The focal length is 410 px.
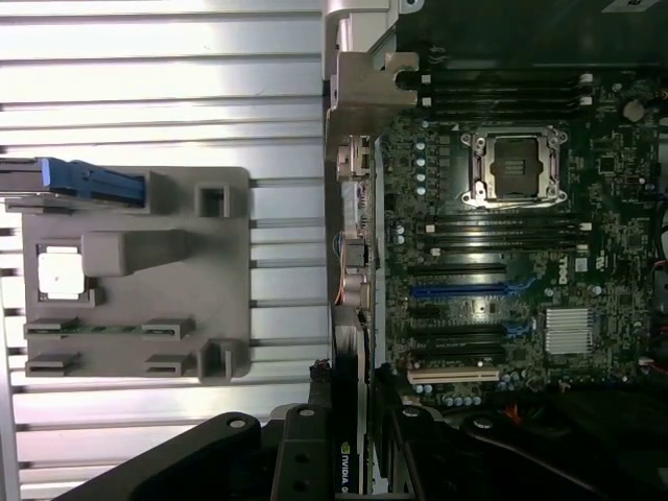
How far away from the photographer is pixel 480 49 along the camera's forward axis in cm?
34.4

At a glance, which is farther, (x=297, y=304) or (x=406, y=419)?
(x=297, y=304)

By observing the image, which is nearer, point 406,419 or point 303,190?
point 406,419

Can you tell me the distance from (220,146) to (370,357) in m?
0.32

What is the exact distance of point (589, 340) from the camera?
1.306 ft

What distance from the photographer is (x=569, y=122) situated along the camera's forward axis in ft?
1.27

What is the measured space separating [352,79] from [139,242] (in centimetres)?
23.0

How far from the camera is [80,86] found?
0.40 meters

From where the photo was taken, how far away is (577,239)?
0.39 metres

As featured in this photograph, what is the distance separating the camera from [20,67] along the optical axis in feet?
1.29

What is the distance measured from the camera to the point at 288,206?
1.332 feet

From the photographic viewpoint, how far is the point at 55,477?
0.42 m

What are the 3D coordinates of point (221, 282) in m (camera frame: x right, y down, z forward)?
(-0.110, 0.027, 0.405)

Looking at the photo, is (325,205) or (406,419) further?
(325,205)

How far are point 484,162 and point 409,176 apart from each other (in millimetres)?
72

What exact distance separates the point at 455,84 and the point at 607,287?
9.73 inches

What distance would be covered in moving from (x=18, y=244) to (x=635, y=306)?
0.61 meters

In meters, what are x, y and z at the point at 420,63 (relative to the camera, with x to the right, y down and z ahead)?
(0.077, -0.170, 0.362)

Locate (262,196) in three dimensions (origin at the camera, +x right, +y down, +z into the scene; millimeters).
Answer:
(-69, -58, 405)

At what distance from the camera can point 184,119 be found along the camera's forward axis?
15.69 inches

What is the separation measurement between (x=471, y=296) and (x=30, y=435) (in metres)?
0.47
